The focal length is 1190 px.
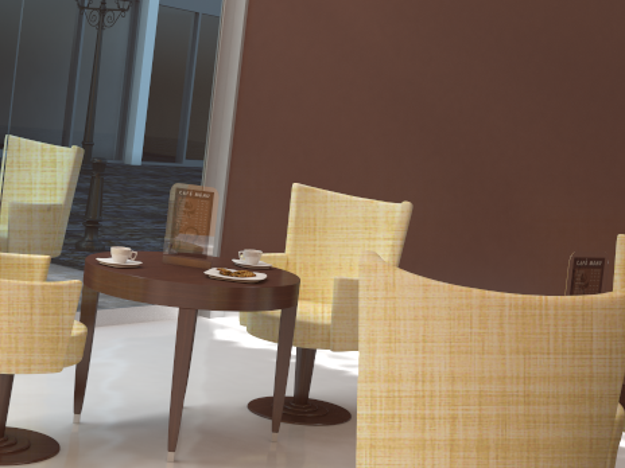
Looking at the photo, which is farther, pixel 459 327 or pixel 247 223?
pixel 247 223

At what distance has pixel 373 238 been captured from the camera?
5.67 meters

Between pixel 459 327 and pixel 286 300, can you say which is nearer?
pixel 459 327

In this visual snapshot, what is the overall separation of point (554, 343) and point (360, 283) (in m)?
0.55

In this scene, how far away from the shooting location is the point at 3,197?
631cm

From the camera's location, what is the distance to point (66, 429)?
4.86 metres

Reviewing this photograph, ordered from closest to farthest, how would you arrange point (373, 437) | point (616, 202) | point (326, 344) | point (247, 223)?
point (373, 437) < point (326, 344) < point (616, 202) < point (247, 223)

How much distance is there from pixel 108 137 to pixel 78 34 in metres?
0.63

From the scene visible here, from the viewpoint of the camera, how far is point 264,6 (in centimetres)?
738

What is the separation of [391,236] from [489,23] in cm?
157

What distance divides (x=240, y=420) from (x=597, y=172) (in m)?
2.19

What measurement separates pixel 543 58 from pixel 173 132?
2.33m

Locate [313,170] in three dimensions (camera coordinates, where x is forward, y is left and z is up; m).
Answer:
(7.17, 0.00, 0.39)

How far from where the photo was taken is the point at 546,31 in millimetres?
6177

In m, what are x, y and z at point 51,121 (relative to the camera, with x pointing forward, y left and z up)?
(6.48, 1.41, 0.61)

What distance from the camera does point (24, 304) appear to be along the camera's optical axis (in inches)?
164

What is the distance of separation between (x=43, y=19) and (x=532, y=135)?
8.72 feet

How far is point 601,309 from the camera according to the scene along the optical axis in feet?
9.47

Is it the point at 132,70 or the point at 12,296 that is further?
the point at 132,70

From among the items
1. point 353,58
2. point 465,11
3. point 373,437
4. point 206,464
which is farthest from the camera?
point 353,58

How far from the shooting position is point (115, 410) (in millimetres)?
5219

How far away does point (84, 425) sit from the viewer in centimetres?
495

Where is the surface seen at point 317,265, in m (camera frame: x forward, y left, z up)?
(5.80, -0.02, -0.15)
